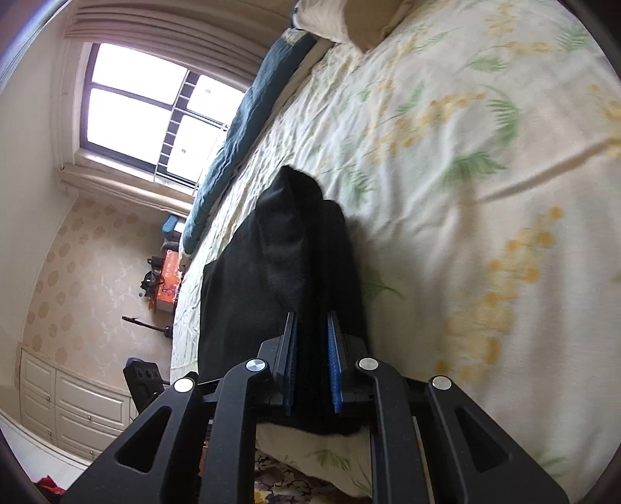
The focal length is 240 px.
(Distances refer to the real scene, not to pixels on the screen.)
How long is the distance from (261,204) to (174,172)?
2355mm

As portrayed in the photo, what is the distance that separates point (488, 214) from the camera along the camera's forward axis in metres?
0.09

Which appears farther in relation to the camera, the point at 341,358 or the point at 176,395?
the point at 341,358

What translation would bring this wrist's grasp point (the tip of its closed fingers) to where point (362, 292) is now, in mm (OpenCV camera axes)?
(31, -16, 22)

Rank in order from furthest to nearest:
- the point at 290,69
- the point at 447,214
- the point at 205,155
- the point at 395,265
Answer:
the point at 205,155 > the point at 290,69 > the point at 395,265 > the point at 447,214

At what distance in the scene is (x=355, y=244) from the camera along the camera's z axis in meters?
0.17

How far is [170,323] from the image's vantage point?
2.05 meters

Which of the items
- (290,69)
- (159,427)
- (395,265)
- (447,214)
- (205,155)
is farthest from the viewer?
(205,155)

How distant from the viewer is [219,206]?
986mm

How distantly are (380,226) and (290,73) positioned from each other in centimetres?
68.8

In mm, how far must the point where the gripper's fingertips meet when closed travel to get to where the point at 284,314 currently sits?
19

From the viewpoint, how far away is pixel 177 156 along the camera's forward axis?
69.29 inches

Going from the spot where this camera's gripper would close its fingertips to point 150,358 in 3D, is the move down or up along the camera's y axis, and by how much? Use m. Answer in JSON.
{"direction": "down", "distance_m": 0.916}

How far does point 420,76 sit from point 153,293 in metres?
2.42

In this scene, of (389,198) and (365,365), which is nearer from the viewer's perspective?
(365,365)

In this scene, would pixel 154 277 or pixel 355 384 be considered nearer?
pixel 355 384

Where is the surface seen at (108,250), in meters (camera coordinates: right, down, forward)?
(-2.229, -0.114, 1.882)

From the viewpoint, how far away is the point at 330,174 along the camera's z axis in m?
0.24

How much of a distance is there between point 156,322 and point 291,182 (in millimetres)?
2498

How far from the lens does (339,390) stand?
0.07 metres

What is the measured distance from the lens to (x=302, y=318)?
0.12 metres

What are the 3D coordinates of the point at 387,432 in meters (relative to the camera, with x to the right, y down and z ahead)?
(0.019, 0.045, 0.048)

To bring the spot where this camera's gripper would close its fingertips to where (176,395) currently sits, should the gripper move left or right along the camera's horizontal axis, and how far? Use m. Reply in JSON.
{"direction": "left", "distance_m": 0.045}

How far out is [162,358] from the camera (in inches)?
73.50

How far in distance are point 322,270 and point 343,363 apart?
0.202 feet

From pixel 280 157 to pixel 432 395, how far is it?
49.4 centimetres

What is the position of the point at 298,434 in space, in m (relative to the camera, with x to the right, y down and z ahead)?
(-0.013, 0.149, 0.165)
